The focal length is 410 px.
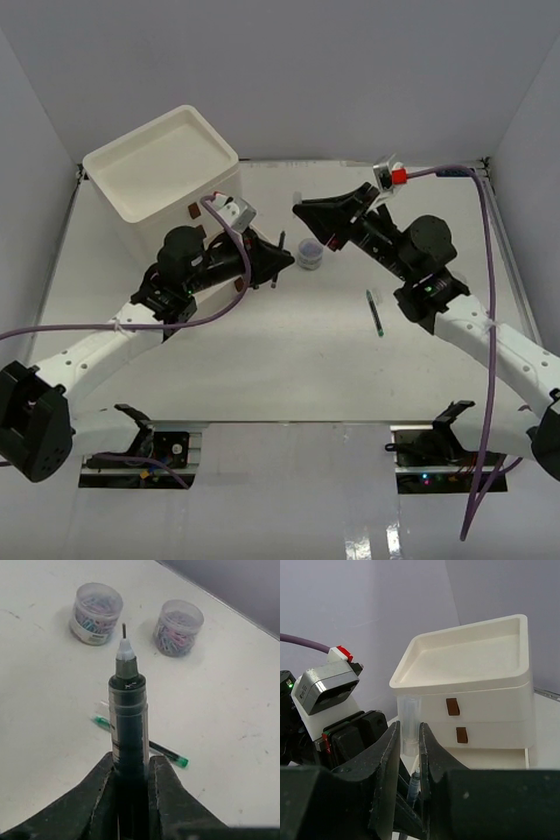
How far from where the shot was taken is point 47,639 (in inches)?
20.25

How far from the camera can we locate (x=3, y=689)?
0.45m

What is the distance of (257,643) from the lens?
649mm

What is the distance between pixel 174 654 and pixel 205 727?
0.12 meters

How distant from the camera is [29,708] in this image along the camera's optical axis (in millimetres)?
447

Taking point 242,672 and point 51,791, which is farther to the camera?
point 242,672

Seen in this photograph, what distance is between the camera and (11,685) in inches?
18.01

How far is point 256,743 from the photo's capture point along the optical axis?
52.0 cm

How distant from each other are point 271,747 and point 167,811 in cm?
46.5

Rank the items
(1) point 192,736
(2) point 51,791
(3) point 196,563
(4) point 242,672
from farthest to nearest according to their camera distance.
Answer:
(3) point 196,563 > (4) point 242,672 > (1) point 192,736 > (2) point 51,791

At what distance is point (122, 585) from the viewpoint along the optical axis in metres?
0.63

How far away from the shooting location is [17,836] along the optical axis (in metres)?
0.07

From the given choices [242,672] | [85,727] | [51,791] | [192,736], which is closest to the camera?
[51,791]

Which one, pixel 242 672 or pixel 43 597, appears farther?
pixel 242 672

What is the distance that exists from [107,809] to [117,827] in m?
0.03

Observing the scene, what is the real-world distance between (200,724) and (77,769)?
0.559 feet

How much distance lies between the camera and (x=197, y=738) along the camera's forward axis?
0.50 m

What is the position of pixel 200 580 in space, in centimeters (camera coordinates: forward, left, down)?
(74.0, -10.9, -21.4)

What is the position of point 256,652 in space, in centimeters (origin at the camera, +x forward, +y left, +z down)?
(63.4, -18.2, -7.4)

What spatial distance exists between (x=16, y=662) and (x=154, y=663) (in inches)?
6.97

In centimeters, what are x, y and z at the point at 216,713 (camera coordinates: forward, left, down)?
(52.9, -9.9, 1.8)

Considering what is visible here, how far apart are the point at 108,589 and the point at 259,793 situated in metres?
0.31
